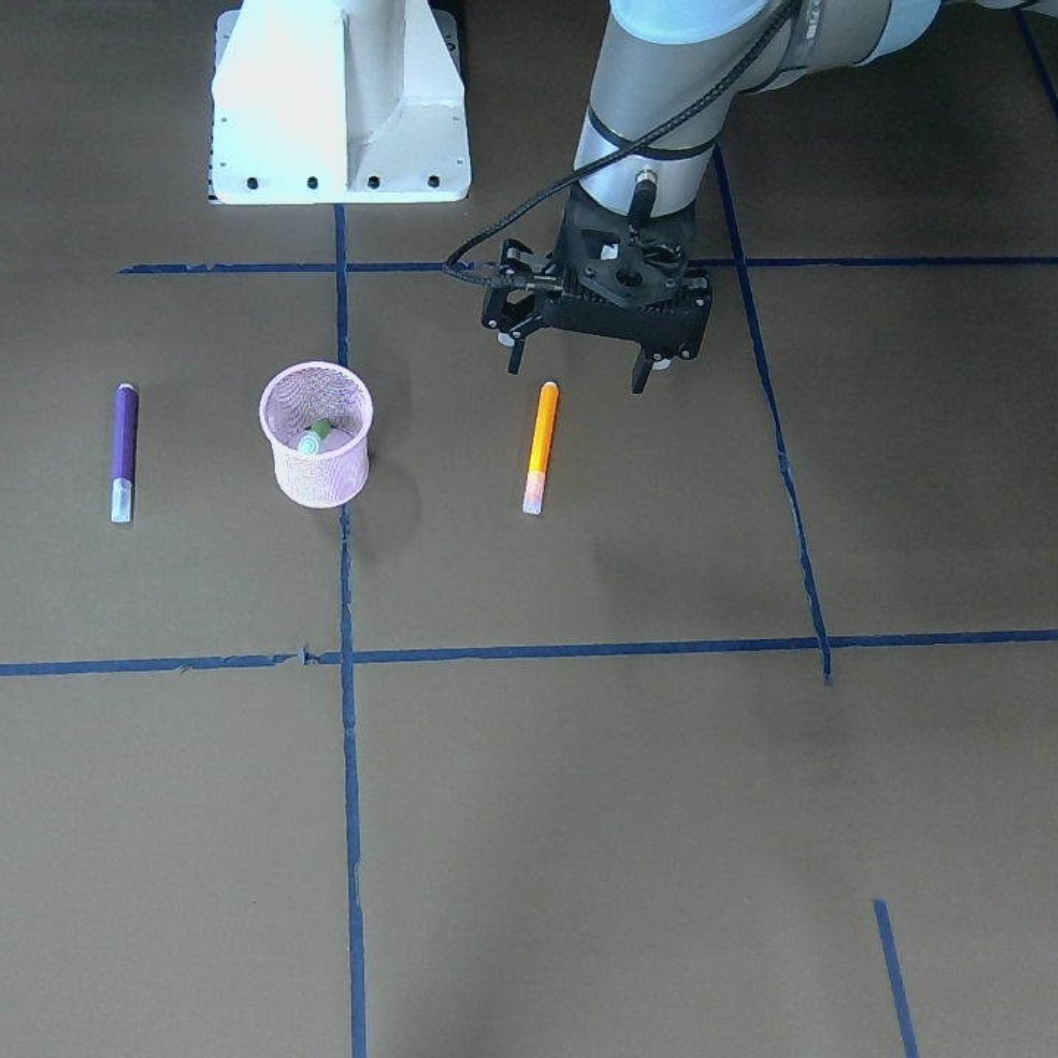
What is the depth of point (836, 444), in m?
0.936
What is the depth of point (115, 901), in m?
0.753
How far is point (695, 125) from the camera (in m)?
0.537
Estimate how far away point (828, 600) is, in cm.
87.8
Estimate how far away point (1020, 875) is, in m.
0.786
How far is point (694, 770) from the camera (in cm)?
81.0
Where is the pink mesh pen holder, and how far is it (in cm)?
(318, 415), 90.1 cm
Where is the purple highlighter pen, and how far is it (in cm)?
(125, 434), 90.1 cm
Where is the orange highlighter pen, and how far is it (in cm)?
(547, 418), 92.7 cm
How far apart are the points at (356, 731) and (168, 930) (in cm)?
20.1
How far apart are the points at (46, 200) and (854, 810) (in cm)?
93.1
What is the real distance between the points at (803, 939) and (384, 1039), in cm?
31.8
